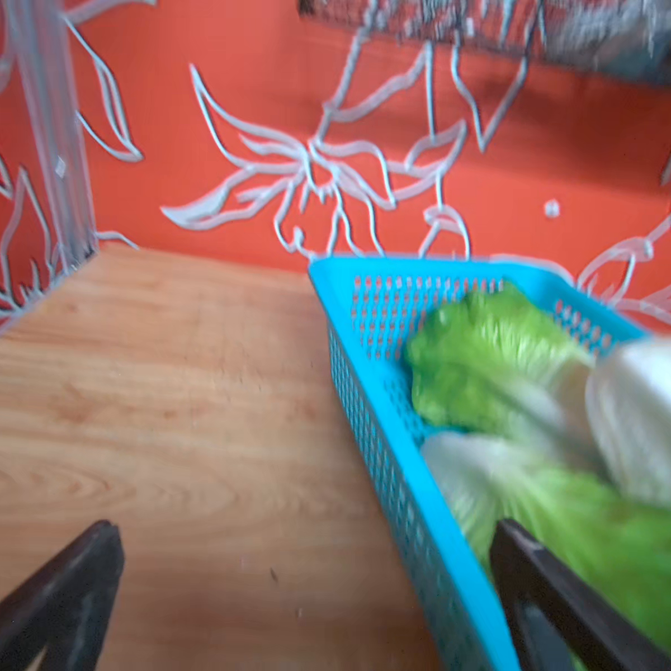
The perforated blue plastic basket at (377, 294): left or right of the hand?
(a) left
(b) right
(b) right
Question for the scene: gripper goes 630 mm ahead in its facing direction — is the perforated blue plastic basket still beyond it?
(a) No
(b) Yes
(a) No
